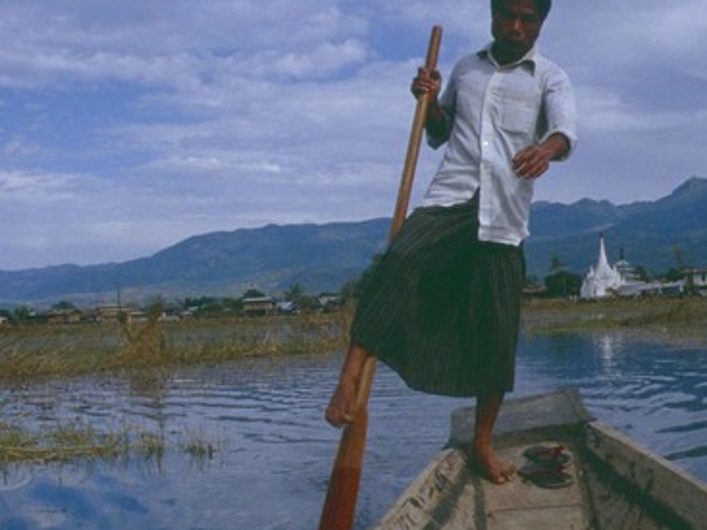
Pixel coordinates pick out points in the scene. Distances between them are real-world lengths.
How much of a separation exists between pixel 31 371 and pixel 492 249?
12983 millimetres

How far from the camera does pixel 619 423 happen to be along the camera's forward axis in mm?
8782

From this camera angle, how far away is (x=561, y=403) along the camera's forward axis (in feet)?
18.2

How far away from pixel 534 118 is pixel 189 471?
14.2ft

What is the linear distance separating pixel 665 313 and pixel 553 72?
30114mm

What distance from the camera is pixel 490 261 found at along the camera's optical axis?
4.13 metres

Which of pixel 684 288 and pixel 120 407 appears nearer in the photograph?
pixel 120 407

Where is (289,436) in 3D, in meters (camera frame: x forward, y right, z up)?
(8.68, -0.58, -1.61)

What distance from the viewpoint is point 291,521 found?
18.2 ft

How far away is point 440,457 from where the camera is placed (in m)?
4.24

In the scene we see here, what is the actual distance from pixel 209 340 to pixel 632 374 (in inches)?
475

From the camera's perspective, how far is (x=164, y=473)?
23.5 ft

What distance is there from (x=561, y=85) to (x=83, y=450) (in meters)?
5.42

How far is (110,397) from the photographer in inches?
487

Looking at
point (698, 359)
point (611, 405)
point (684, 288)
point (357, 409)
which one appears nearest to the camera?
point (357, 409)

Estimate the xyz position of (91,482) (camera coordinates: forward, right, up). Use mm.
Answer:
(6889, -1887, -1586)

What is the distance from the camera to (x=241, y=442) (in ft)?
27.8

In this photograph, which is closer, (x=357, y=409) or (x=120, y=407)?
(x=357, y=409)

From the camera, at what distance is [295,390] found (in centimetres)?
1262

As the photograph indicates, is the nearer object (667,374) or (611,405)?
(611,405)

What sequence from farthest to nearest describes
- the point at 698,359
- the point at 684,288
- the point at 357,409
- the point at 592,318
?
the point at 684,288
the point at 592,318
the point at 698,359
the point at 357,409

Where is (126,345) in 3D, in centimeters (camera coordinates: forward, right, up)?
(1783, -425, -153)

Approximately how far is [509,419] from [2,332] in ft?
43.6
